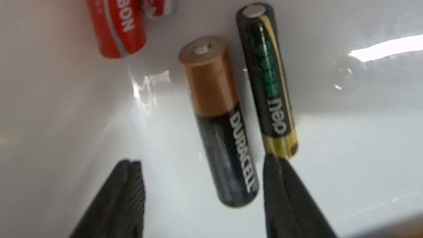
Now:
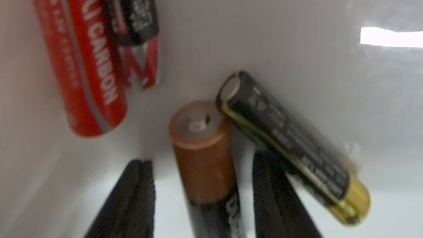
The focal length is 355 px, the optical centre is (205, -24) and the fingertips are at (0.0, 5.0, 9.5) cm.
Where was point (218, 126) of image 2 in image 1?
[218, 50]
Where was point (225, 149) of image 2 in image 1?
[225, 71]
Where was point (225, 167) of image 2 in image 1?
[228, 86]
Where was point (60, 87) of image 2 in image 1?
[90, 14]
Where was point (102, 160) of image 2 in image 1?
[126, 88]
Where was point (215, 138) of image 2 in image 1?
[215, 58]
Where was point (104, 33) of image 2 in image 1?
out of view
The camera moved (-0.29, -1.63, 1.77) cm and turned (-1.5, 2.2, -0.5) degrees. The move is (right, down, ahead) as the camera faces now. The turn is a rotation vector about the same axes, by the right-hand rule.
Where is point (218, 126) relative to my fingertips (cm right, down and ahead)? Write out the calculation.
Match in image 1: (218, 50)
Lens distortion: small
Without the rotation = (218, 50) rotated by (1.5, -2.2, 0.5) degrees = (204, 40)
Disparity in y = 40 - 126 = -86 px
Pixels from centre = 40 - (-24) = 64 px
Depth = (focal length · move down - pixels from centre · move ahead) / disparity = (355 · (-1.63) - 64 · 1.77) / (-86) = (-578.65 - 113.28) / (-86) = -691.93 / (-86) = 8.0 cm
Right of the camera ≈ 0.3 cm
Down from the camera ≈ 3.2 cm
From the fingertips = (right, down, depth) - fingertips = (0.3, 3.2, 8.0) - (0.0, 5.0, 9.5) = (0.3, -1.8, -1.5) cm
Would closing now pinch that exact spot? no
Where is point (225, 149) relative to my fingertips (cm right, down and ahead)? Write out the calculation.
Match in image 1: (225, 71)
Lens distortion: small
Without the rotation = (225, 71) rotated by (1.5, -2.2, 0.5) degrees = (210, 61)
Disparity in y = 61 - 149 = -88 px
Pixels from centre = 61 - (-24) = 85 px
Depth = (focal length · move down - pixels from centre · move ahead) / disparity = (355 · (-1.63) - 85 · 1.77) / (-88) = (-578.65 - 150.45) / (-88) = -729.1 / (-88) = 8.3 cm
Right of the camera ≈ 0.5 cm
Down from the camera ≈ 3.8 cm
From the fingertips = (right, down, depth) - fingertips = (0.5, 3.8, 8.3) - (0.0, 5.0, 9.5) = (0.5, -1.2, -1.2) cm
Would closing now pinch that exact spot? maybe
